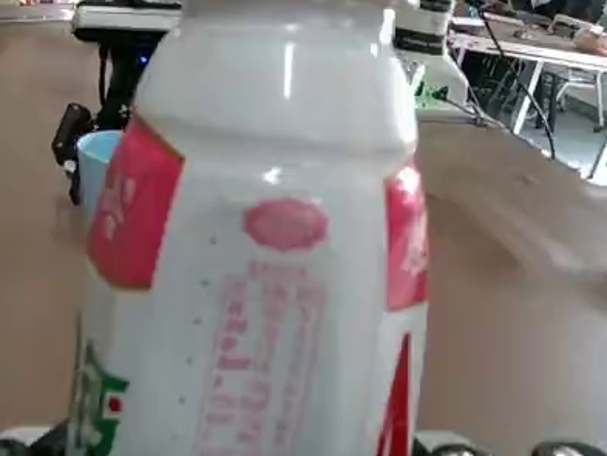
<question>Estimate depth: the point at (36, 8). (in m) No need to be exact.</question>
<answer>roughly 1.22 m</answer>
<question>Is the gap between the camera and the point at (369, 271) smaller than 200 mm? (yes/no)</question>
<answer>yes</answer>
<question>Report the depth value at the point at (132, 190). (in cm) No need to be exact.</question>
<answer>roughly 9 cm</answer>
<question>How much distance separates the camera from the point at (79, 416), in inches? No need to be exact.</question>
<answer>roughly 4 in</answer>
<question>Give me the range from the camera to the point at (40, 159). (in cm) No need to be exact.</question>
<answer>roughly 63 cm</answer>
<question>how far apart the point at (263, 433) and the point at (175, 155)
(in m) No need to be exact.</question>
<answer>roughly 0.04 m</answer>
